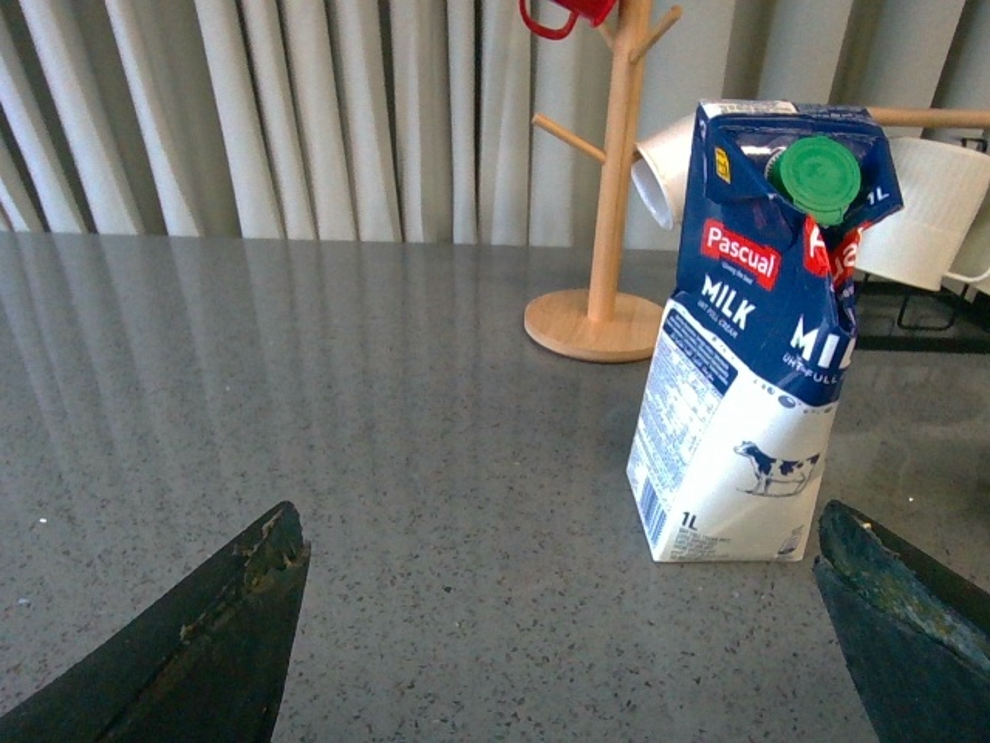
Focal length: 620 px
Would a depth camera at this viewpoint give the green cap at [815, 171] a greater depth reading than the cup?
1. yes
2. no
2.
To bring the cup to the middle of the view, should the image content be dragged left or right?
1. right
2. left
2.
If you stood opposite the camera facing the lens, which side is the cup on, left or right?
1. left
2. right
1.
